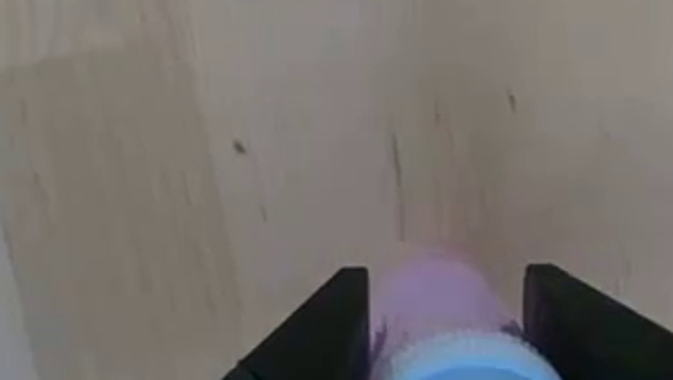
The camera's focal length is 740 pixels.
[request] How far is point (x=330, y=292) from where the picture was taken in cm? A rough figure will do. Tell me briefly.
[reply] The image puts point (x=330, y=292) at a depth of 9 cm.
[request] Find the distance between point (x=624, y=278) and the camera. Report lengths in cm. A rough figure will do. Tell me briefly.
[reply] Point (x=624, y=278) sits 14 cm from the camera.
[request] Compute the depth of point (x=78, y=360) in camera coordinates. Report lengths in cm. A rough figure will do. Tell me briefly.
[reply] Looking through the camera, point (x=78, y=360) is about 16 cm away.
